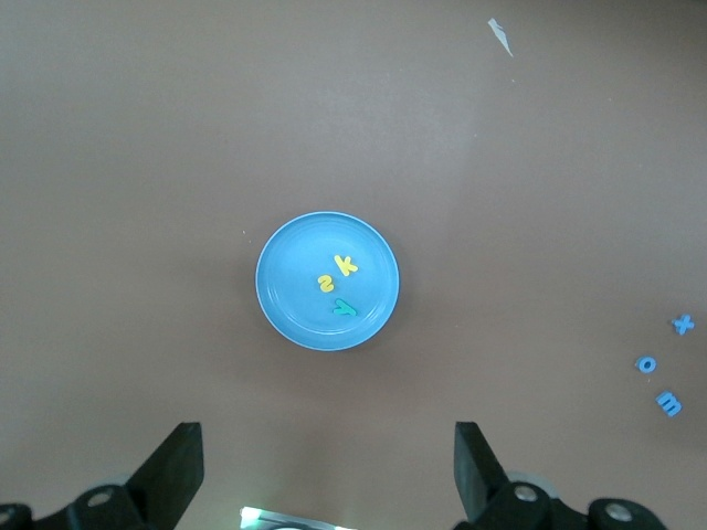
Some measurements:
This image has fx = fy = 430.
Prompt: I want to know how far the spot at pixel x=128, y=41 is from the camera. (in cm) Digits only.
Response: 55.6

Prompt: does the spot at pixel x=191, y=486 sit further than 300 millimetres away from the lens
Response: No

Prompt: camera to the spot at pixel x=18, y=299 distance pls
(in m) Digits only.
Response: 0.621

